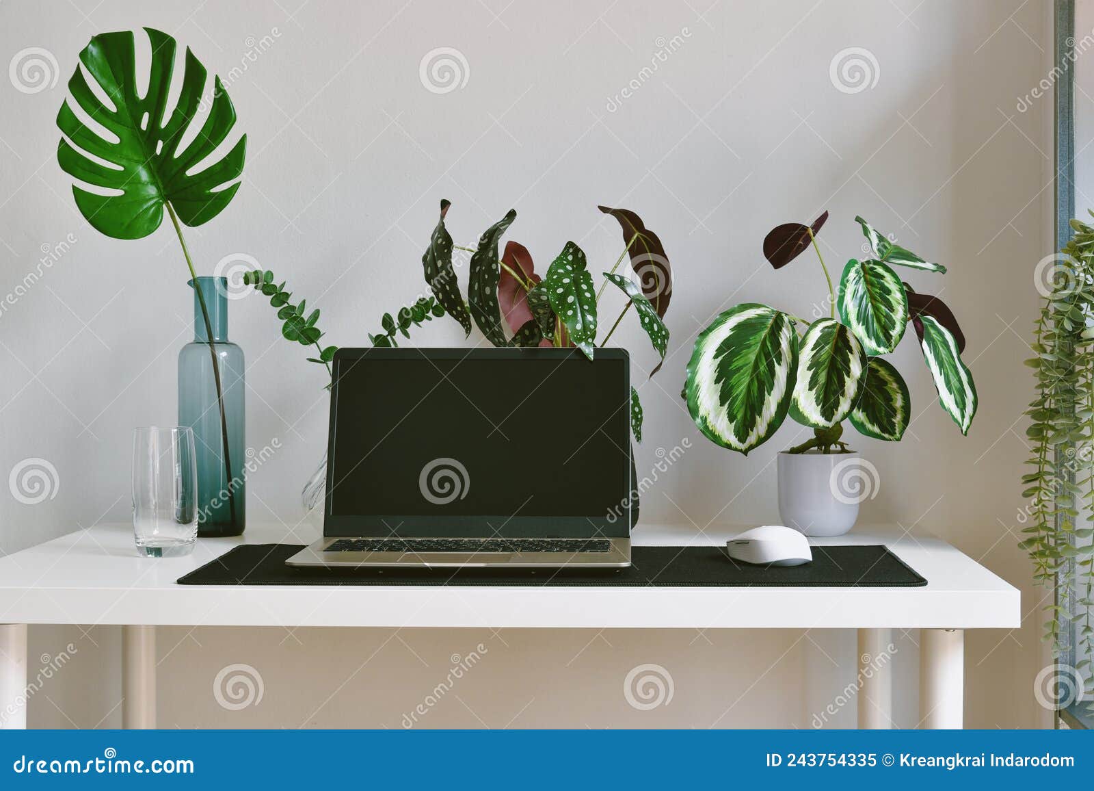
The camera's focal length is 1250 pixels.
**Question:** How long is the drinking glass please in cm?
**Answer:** 13 cm

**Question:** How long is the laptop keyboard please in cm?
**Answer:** 30 cm

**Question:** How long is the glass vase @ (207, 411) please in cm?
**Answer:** 30 cm

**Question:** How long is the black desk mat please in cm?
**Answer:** 73 cm

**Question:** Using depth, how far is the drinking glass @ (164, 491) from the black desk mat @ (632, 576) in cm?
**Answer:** 50 cm

